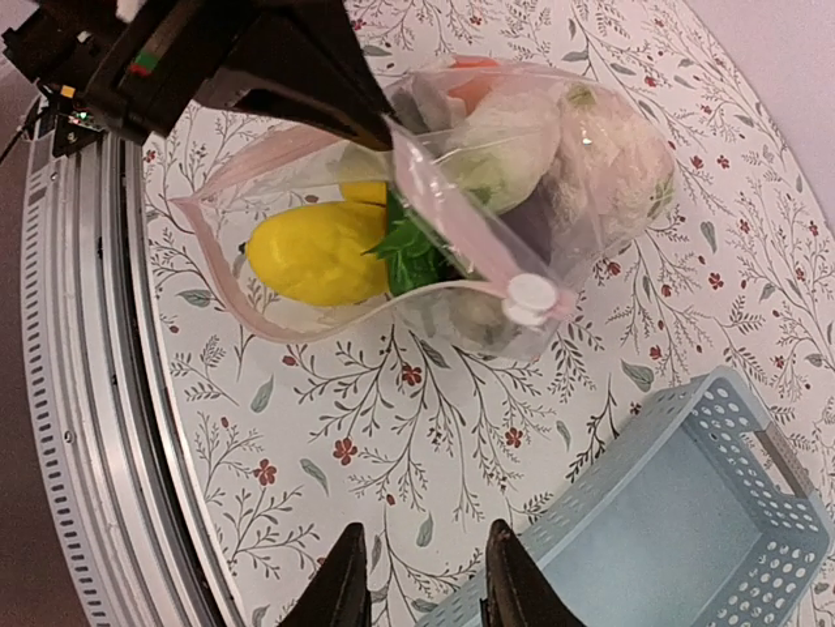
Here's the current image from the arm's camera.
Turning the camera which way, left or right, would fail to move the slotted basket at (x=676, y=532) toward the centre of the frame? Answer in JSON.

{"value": "left"}

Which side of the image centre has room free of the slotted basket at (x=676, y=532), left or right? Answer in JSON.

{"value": "left"}

